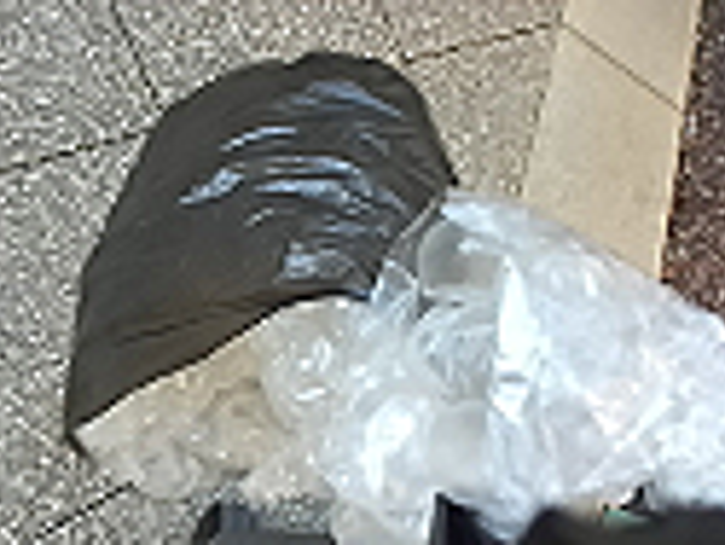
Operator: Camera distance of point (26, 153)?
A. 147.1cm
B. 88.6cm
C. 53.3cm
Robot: B
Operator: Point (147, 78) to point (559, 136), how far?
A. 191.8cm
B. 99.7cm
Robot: B
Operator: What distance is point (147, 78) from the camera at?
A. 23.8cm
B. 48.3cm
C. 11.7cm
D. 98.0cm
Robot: D
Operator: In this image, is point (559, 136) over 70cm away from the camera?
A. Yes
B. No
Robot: A
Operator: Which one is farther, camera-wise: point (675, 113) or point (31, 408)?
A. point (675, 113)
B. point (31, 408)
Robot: A
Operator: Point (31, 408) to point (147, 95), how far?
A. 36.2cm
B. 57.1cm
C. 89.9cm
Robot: B
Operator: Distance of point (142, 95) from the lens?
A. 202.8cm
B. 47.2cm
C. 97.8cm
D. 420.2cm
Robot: C
